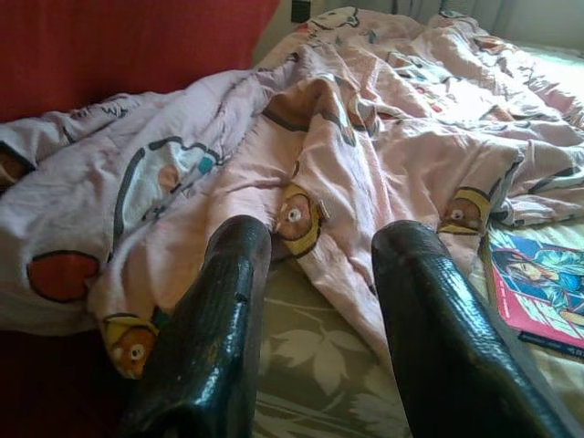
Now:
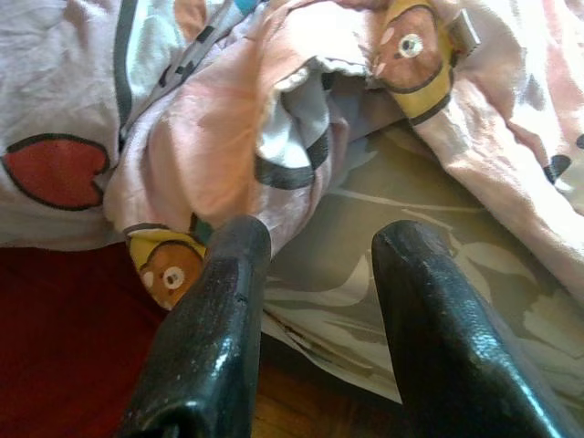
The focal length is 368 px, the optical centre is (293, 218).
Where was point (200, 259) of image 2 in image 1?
[157, 339]
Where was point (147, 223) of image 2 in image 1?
[123, 312]
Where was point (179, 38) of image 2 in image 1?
[158, 193]
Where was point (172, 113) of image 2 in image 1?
[148, 241]
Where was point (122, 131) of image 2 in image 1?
[111, 249]
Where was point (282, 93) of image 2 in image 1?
hidden
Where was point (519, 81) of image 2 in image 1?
[354, 237]
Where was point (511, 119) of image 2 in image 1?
[351, 257]
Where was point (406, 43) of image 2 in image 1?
[292, 213]
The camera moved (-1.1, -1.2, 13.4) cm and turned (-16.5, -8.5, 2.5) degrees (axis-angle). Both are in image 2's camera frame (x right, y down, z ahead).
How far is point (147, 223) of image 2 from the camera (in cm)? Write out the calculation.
Match in image 1: (123, 312)
Lens distortion: small
Without the rotation = (123, 312) rotated by (16.5, 8.5, -2.5) degrees = (191, 207)
Disparity in x = 191 - 147 = 44 px
Pixels from centre = 191 - 293 = -102 px
Depth = (focal length * move right - pixels from centre * move ahead) / disparity = (368 * (-1.1) - (-102) * 13.4) / 44 = (-404.8 - (-1366.8)) / 44 = 962 / 44 = 21.9 cm
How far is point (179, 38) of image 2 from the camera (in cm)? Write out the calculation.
Match in image 1: (158, 193)
Lens distortion: small
Without the rotation = (158, 193) rotated by (16.5, 8.5, -2.5) degrees = (208, 90)
Disparity in y = 90 - 38 = 52 px
Pixels from centre = 90 - 218 = -128 px
Depth = (focal length * move down - pixels from centre * move ahead) / disparity = (368 * (-1.2) - (-128) * 13.4) / 52 = (-441.6 - (-1715.2)) / 52 = 1273.6 / 52 = 24.5 cm
